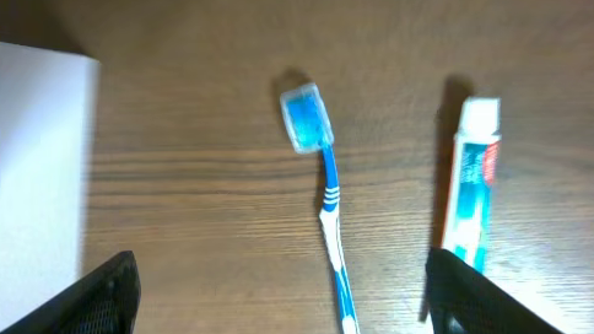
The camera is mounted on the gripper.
<question>Seen from the camera, to align the gripper with the toothpaste tube, should I move the gripper right or left?</question>
<answer>Right</answer>
<question>Which half of the photo, right or left, would you crop off to get rid of the toothpaste tube?</question>
<answer>Right</answer>
